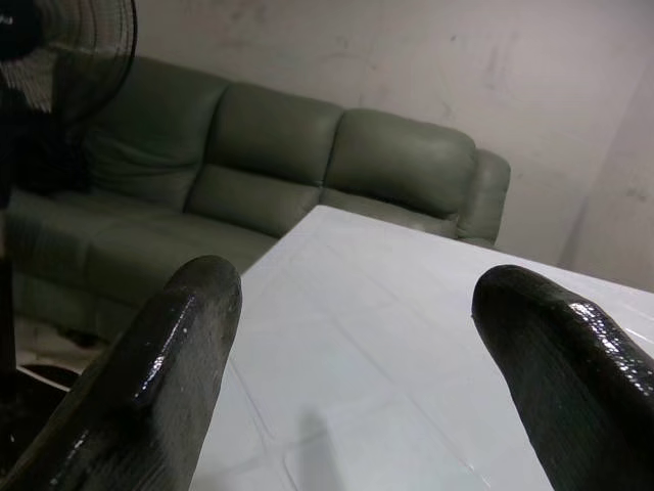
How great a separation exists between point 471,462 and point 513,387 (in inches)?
7.98

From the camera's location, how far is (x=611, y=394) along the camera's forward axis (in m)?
0.06

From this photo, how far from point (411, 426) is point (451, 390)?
0.07 m

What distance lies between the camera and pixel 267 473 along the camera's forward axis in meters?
0.21

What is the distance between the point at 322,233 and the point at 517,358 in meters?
0.56

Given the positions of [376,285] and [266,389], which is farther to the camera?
[376,285]

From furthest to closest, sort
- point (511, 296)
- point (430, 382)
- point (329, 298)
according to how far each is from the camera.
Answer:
1. point (329, 298)
2. point (430, 382)
3. point (511, 296)

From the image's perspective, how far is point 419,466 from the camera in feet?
0.79

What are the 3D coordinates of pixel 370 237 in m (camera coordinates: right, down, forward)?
(0.060, -0.008, 0.685)

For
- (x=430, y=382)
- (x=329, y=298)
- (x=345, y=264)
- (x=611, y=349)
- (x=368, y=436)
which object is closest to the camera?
(x=611, y=349)

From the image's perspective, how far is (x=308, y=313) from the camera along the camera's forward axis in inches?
15.08

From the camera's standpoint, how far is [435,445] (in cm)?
25.9

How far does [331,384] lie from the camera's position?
292mm

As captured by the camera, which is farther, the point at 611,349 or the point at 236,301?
the point at 236,301

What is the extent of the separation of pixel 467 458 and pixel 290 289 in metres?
0.23

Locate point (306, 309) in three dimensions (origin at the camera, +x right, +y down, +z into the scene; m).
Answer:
(-0.026, 0.062, 0.389)

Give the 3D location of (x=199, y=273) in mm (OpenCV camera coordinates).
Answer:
(-28, 6, 86)

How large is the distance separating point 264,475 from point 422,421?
0.12 m

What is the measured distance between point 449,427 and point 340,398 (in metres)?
0.08

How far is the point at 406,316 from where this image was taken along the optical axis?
16.91 inches

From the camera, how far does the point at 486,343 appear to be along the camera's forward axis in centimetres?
10.0

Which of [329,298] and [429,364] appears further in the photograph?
[329,298]

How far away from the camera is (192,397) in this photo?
71mm
